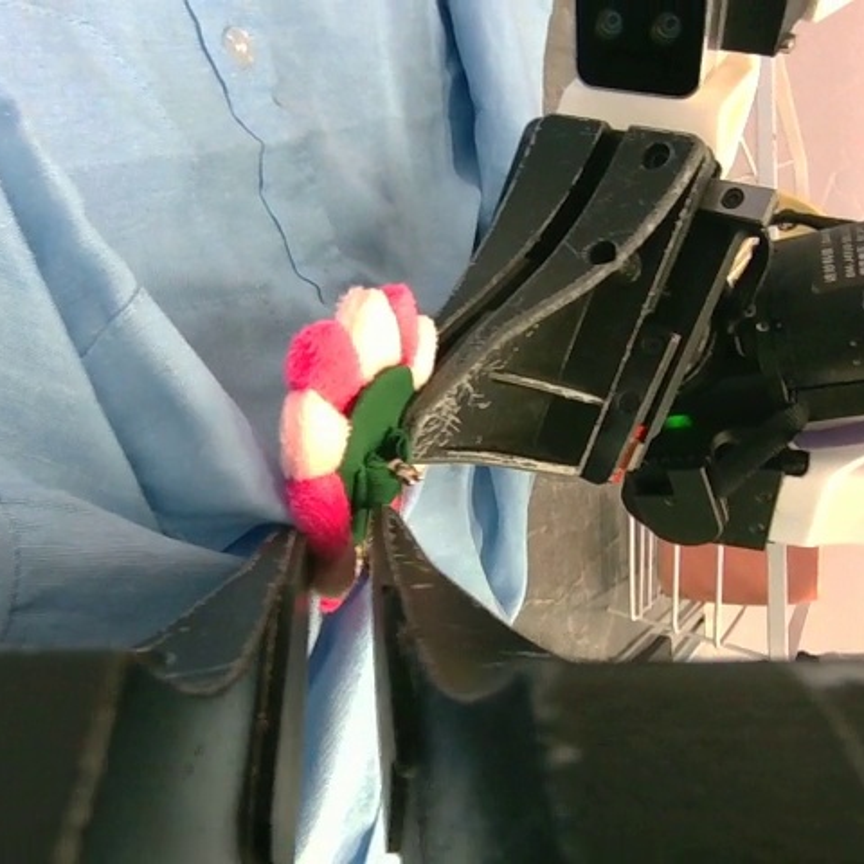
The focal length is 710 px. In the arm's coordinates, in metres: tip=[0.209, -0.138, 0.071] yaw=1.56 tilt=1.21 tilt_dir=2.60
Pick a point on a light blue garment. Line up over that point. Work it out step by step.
Light blue garment: at (60, 224)
Going straight down, the gripper lands at: (340, 523)
Error right in the image ≈ -0.034 m
Error up in the image ≈ 0.068 m
Image right, in the arm's axes = (cos(yaw), sin(yaw)) = (cos(1.56), sin(1.56)) = (0.011, 1.000)
Image up, in the arm's axes = (-sin(yaw), cos(yaw)) = (-1.000, 0.011)
Move = error right × image right + error up × image up = -0.034 × (0.011, 1.000) + 0.068 × (-1.000, 0.011) = (-0.068, -0.033) m
Goal = tip + move = (0.209, -0.138) + (-0.068, -0.033) = (0.141, -0.171) m
Distance to move = √((-0.068)² + (-0.033)²) = 0.076 m
Lined up before the move (within 0.02 m)? 0.076 ≥ 0.02, so no
